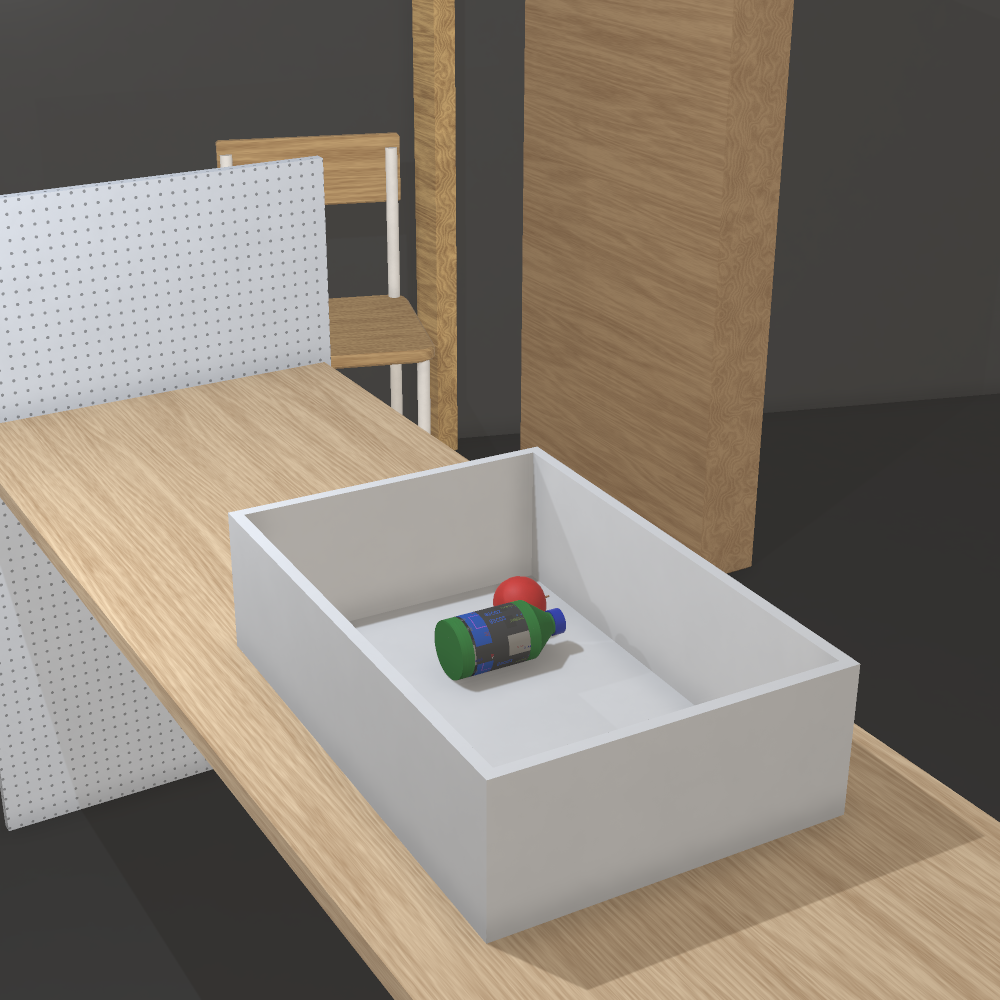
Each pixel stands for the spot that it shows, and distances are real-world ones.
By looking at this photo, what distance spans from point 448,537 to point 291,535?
207mm

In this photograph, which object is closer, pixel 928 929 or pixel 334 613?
pixel 928 929

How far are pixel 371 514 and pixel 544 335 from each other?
6.962 feet

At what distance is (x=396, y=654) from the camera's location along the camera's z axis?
1914mm

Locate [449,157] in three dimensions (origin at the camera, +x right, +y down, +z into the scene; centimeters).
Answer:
(-12.1, -82.2, 401.4)

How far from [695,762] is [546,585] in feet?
1.925

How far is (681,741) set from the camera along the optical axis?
1488 millimetres

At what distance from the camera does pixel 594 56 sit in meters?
3.586

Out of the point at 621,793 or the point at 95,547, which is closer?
the point at 621,793

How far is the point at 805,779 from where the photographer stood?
1.591 metres

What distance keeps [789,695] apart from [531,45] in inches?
101.04

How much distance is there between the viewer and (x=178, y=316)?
8.686 feet

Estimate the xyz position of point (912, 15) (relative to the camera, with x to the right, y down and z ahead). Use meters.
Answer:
(1.042, -1.223, 4.222)

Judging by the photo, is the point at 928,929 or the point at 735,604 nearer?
the point at 928,929

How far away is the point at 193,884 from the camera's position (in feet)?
8.854

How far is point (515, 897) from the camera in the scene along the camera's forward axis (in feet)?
4.783

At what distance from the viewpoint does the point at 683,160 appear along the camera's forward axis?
3393mm
